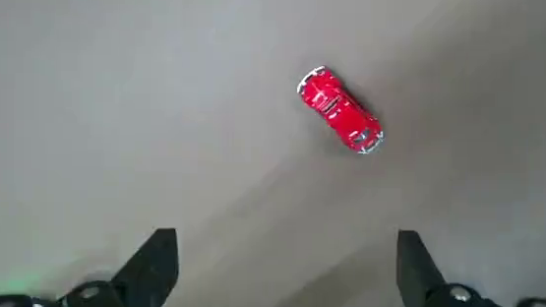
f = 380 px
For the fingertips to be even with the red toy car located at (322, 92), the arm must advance 28 centimeters.
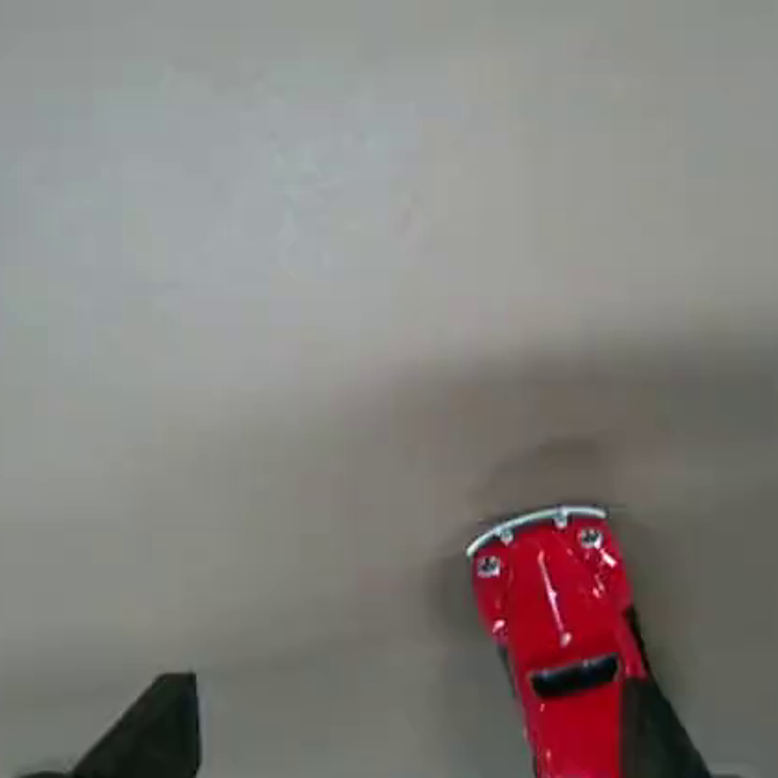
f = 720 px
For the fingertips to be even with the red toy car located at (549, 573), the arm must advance 5 centimeters.
